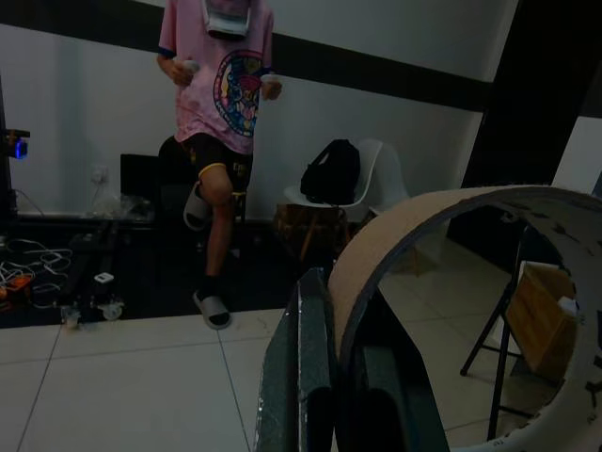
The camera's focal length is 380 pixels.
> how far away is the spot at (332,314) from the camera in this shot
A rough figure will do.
3 in.
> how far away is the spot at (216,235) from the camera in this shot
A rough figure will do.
63 in.
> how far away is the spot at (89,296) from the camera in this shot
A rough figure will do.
57 in.
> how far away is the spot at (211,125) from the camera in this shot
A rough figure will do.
57 in.
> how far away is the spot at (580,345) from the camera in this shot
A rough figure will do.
4 in.
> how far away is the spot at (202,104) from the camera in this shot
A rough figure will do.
57 in.
